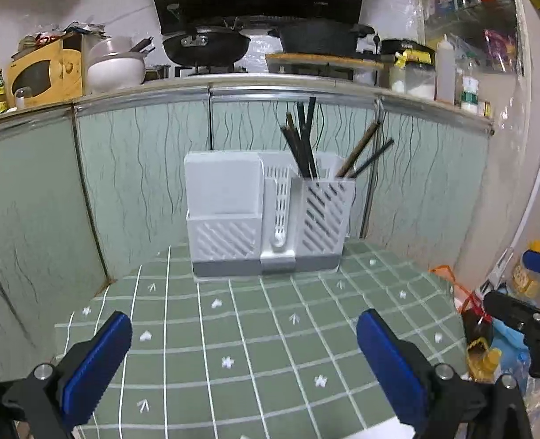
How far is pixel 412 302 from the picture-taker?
0.38m

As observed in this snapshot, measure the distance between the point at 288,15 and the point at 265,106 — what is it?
2.251ft

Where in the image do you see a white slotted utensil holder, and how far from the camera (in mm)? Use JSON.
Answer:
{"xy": [266, 221], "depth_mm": 383}

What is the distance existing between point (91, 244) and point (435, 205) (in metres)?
1.15

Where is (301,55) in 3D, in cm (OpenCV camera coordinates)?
(10.8, -51.6, 74.6)

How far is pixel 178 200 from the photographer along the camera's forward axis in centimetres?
76.8

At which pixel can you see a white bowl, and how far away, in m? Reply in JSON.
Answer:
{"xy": [115, 70], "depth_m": 0.596}

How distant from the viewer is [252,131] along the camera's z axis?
0.69m

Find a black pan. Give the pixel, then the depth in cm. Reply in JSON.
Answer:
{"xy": [203, 45], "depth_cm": 73.7}

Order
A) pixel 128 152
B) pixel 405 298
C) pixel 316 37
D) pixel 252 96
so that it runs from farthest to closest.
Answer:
1. pixel 316 37
2. pixel 128 152
3. pixel 252 96
4. pixel 405 298

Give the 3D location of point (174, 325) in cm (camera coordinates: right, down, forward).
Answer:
(-12.1, 13.5, 31.6)

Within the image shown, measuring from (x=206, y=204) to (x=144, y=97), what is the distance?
1.584 ft

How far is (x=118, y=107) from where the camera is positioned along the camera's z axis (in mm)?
643

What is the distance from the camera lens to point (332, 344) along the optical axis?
304 millimetres

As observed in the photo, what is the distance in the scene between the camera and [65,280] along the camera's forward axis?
652mm

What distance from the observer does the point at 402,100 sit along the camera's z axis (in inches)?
24.70

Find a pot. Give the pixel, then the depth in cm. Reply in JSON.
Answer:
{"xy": [319, 37], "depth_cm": 75.6}

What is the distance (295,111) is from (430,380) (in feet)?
2.25

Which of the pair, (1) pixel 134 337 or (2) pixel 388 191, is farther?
(2) pixel 388 191

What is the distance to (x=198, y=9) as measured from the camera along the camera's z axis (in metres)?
0.90

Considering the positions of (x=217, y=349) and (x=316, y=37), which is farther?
(x=316, y=37)
